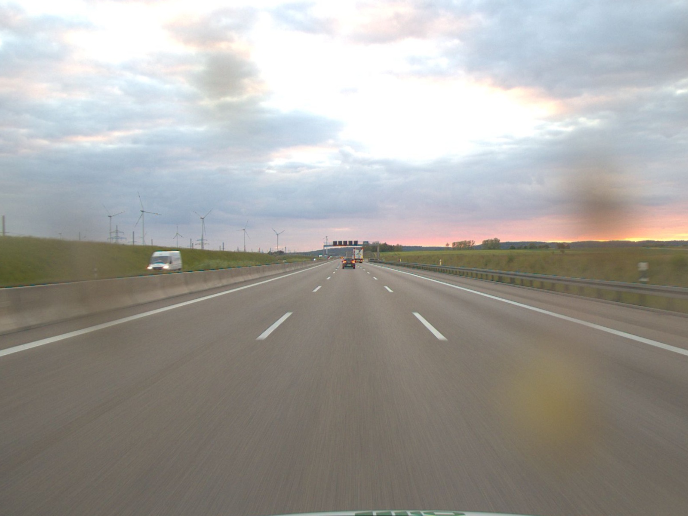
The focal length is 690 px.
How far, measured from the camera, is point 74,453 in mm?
5489

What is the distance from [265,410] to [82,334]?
7803 mm

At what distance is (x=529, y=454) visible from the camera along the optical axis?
17.8 feet

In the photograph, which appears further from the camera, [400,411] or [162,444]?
[400,411]

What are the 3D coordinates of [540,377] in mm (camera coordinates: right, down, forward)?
(2548, 1481, 8905)

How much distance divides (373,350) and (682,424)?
5824mm

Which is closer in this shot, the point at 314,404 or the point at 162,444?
the point at 162,444

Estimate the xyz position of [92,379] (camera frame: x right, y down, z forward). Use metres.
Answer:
(-3.08, 1.42, 8.66)

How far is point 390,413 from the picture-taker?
22.5ft

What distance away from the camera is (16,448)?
18.4ft

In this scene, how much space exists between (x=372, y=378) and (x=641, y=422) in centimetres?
340

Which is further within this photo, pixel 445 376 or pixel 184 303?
pixel 184 303

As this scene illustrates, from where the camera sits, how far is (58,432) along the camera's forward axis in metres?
6.13

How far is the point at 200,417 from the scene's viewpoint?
671cm

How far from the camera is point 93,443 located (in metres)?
5.74

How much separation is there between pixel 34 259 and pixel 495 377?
6520cm

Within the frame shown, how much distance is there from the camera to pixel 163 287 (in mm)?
24592

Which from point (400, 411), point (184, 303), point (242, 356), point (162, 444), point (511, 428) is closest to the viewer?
point (162, 444)

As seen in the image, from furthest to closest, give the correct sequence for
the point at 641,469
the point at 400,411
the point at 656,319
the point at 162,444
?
the point at 656,319 → the point at 400,411 → the point at 162,444 → the point at 641,469

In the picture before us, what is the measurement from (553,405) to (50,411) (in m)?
5.07

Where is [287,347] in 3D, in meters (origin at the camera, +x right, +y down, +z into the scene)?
(-0.96, 1.45, 11.88)

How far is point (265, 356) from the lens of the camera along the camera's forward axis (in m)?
10.8

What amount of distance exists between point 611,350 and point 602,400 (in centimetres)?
453
